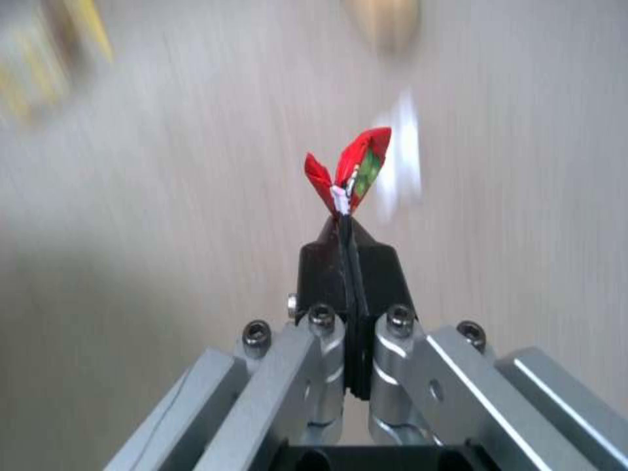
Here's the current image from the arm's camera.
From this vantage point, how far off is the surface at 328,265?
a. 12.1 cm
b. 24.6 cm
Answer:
a. 12.1 cm
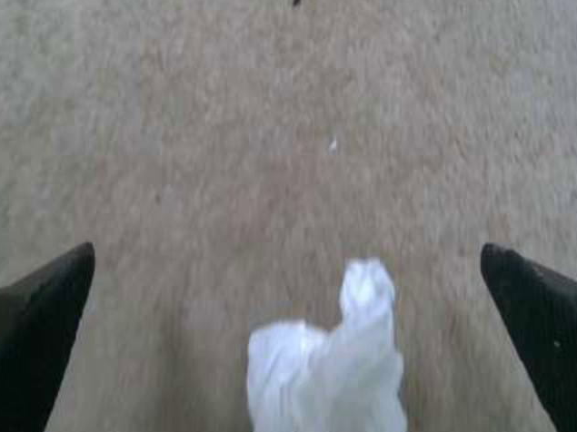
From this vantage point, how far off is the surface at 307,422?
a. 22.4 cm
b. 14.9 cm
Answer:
b. 14.9 cm
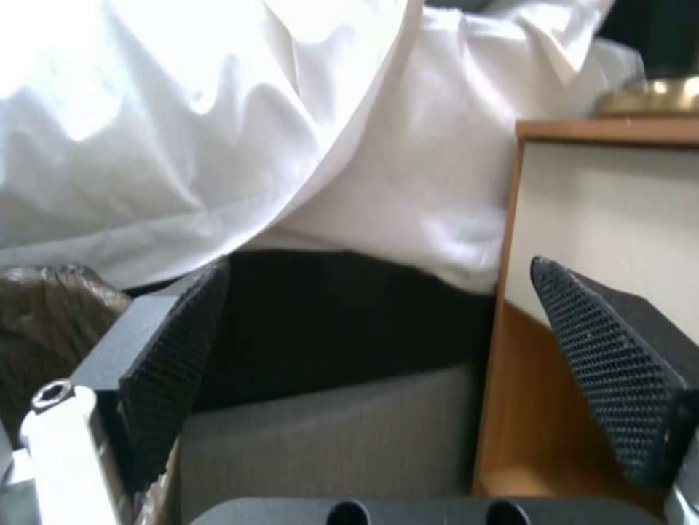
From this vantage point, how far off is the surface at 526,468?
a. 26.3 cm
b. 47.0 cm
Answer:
b. 47.0 cm
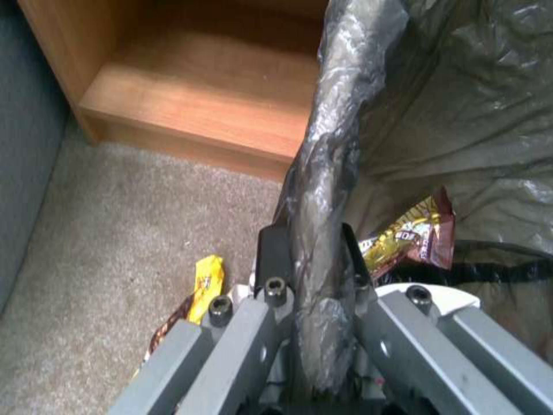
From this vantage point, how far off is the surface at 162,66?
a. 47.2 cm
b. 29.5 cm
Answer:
a. 47.2 cm
